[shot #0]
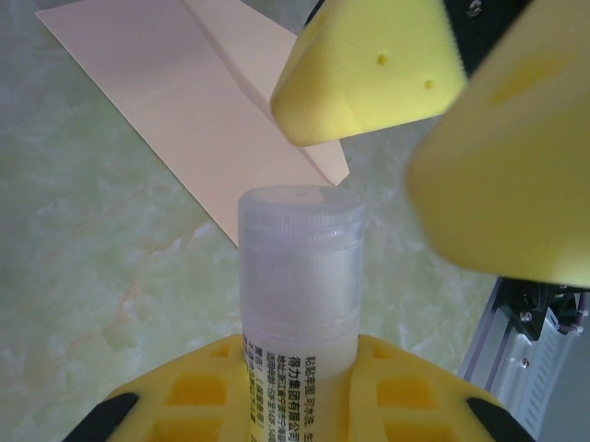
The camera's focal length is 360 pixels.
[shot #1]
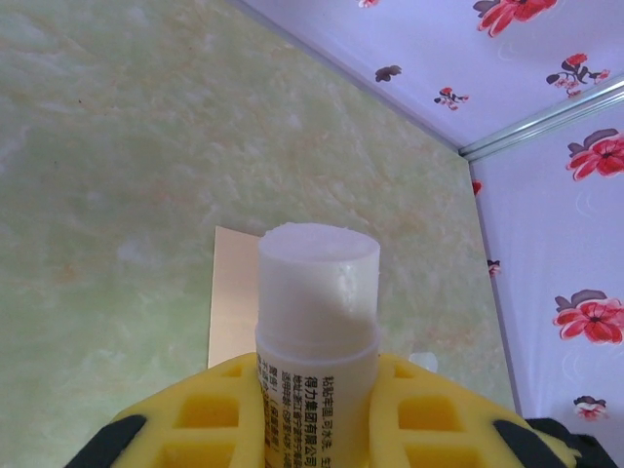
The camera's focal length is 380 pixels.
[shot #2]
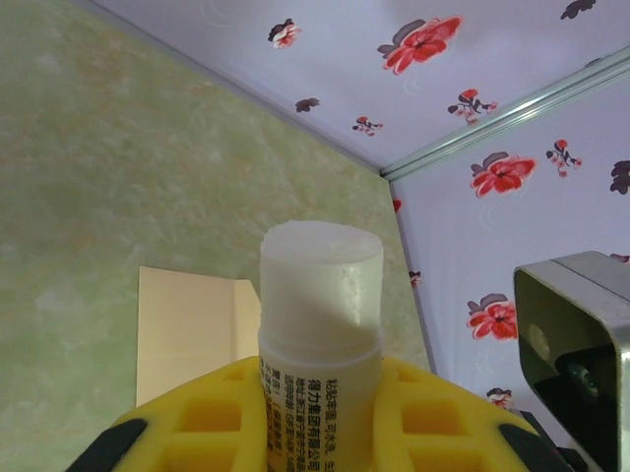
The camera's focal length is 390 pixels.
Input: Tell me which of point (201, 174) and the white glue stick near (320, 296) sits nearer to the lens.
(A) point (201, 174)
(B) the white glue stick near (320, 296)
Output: B
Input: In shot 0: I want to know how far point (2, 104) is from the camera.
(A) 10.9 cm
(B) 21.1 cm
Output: B
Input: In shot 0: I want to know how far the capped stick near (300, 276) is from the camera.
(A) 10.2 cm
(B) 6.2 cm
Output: B
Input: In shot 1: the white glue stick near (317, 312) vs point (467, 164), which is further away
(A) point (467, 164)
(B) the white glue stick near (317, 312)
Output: A
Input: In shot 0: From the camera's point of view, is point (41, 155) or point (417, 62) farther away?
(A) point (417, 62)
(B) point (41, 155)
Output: B
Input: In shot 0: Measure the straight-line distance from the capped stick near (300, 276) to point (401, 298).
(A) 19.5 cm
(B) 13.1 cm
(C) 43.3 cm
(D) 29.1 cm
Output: D
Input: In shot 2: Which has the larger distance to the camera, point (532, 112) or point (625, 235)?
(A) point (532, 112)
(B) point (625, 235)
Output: A
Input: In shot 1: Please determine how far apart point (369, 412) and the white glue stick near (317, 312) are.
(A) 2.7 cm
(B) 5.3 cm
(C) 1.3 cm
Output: A
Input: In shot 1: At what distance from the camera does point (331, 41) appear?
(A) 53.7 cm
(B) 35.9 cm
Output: A
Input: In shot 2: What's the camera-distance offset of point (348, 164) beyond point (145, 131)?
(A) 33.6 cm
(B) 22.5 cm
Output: A
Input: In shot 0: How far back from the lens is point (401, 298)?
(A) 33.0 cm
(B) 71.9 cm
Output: A
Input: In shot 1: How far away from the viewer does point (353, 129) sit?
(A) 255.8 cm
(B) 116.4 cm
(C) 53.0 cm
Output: C
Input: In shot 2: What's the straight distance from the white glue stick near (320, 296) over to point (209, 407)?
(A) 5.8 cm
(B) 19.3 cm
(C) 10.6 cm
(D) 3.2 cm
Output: D
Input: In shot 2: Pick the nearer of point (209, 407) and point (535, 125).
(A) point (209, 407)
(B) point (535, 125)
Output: A
